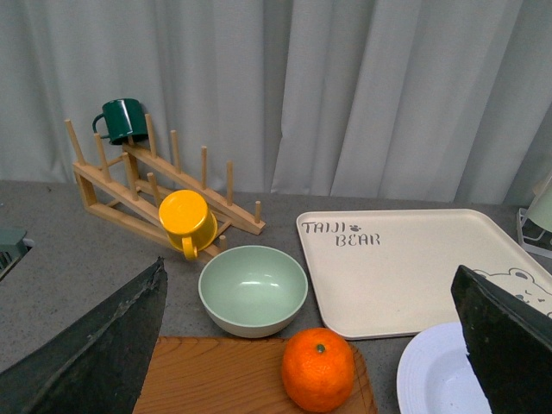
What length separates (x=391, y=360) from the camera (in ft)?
1.36

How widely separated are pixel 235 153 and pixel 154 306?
59.9 cm

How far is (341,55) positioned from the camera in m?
0.59

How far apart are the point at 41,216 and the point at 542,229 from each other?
0.93 metres

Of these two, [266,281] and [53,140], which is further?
[53,140]

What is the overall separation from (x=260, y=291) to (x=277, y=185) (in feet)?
0.95

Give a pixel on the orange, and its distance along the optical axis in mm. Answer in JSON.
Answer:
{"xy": [319, 368], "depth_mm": 315}

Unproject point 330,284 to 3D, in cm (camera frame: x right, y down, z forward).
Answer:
(8.2, 10.6, 51.0)

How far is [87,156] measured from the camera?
27.00 inches

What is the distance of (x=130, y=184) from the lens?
0.55 meters

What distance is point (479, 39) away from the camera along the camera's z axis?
565mm

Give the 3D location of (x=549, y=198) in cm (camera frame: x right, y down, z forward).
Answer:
(47.2, -2.4, 58.6)

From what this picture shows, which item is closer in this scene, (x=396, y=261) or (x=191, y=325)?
(x=191, y=325)

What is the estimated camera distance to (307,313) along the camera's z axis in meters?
0.47

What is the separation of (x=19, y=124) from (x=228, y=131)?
1.296 feet

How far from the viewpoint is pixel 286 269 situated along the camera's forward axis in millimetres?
472

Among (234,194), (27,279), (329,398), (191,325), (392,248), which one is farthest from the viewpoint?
(234,194)

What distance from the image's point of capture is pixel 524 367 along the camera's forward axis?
0.07m
